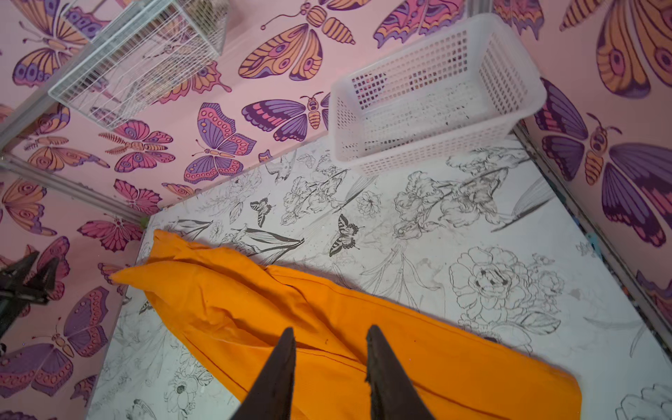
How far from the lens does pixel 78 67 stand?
46.6 centimetres

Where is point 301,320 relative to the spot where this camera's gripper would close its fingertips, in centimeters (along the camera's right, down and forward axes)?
(-5.5, 14.8, 34.8)

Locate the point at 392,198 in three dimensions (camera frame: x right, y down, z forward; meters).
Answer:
(0.128, -0.015, 0.493)

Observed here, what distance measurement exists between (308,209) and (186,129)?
15.91 inches

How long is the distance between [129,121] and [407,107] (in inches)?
28.06

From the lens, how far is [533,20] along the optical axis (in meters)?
0.36

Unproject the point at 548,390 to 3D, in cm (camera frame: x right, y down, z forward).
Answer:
(26.8, 21.1, 28.9)

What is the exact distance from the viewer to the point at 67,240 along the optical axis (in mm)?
720

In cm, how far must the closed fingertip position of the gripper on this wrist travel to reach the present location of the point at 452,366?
34.1

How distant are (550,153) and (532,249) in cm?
18.9

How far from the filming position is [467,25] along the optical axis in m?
0.47

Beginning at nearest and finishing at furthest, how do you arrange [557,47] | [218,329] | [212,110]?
[557,47] < [218,329] < [212,110]

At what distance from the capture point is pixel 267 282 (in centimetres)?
51.7

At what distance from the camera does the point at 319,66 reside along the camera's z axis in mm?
549

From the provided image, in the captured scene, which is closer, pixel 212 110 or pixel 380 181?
pixel 380 181

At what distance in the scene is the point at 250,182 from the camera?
72.4 cm

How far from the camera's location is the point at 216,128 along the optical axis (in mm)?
654

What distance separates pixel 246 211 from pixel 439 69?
0.59m

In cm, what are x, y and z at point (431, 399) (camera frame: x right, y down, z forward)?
(14.3, 25.5, 33.4)

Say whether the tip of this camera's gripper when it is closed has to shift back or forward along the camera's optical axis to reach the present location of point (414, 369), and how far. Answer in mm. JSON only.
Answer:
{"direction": "forward", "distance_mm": 262}

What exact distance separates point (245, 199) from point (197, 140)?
0.21 m

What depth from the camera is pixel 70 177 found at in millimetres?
739

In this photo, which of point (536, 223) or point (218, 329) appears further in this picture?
point (218, 329)

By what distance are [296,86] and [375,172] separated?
28.4 centimetres

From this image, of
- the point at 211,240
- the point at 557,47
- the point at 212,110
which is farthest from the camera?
the point at 211,240

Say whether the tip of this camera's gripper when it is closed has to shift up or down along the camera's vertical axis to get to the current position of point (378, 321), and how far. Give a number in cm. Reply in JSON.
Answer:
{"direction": "down", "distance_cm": 13.4}

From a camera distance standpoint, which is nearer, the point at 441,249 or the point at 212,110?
the point at 441,249
